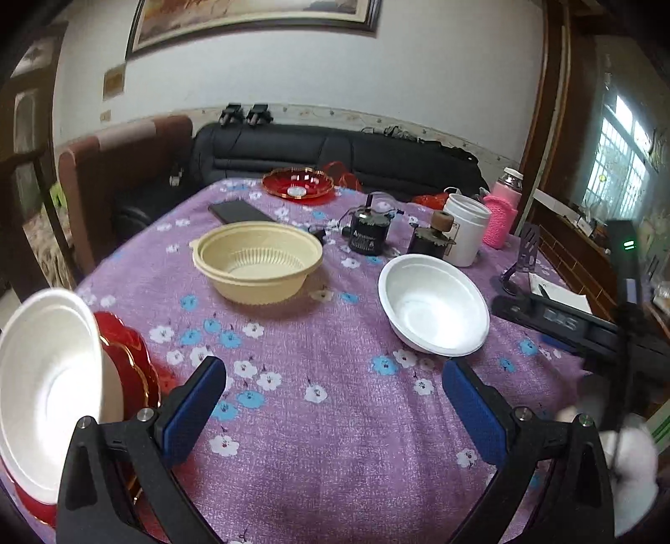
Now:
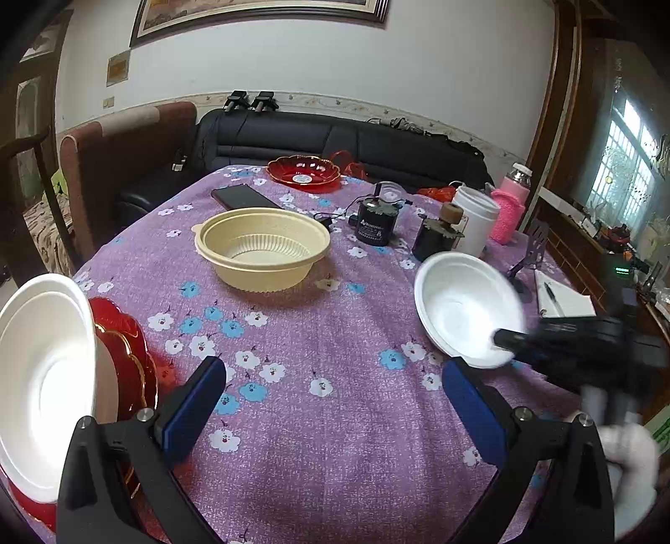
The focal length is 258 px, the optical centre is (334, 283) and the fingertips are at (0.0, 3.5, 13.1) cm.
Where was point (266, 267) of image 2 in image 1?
[261, 281]
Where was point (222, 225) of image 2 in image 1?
[219, 241]
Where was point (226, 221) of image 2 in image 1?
[222, 236]
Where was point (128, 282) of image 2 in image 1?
[130, 297]
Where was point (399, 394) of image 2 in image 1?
[392, 399]
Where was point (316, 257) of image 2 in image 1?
[309, 269]
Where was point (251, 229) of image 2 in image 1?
[247, 243]
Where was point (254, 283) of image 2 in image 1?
[250, 296]
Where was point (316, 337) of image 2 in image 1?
[311, 347]
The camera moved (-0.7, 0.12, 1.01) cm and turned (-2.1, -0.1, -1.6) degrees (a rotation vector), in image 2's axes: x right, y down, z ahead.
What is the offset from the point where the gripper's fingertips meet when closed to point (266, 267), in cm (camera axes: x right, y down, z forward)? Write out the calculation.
Match in image 1: (261, 281)
Lens distortion: small
Without the rotation = (261, 281) rotated by (2.1, 0.1, 1.6) degrees = (262, 270)
Disparity in x = 262 - 266 = -4 px, too small to triangulate
Depth by eye: about 21.2 cm
Right of the camera = (x - centre x) * depth / focal length = (266 - 334) * 21.2 / 258 = -5.6 cm
Down from the camera = (y - centre y) * depth / focal length = (267 - 283) * 21.2 / 258 = -1.3 cm
Offset = (right, down, depth) - fingertips = (-5.6, -1.3, 21.2) - (0.0, 3.5, 13.1) = (-5.6, -4.8, 8.1) cm
Would closing now pinch that exact spot? no
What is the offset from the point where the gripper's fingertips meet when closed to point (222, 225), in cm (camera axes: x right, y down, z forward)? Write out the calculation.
Match in image 1: (219, 241)
Lens distortion: small
Without the rotation = (219, 241) rotated by (2.1, 0.1, 1.6) degrees = (220, 228)
Disparity in y = 228 - 225 = 3 px, too small to triangulate
Depth by eye: about 28.4 cm
Right of the camera: about -13.4 cm
Down from the camera: about -6.9 cm
Offset = (right, down, depth) - fingertips = (-13.4, -6.9, 28.4) - (0.0, 3.5, 13.1) = (-13.4, -10.4, 15.3) cm
Would closing now pinch that exact spot? no
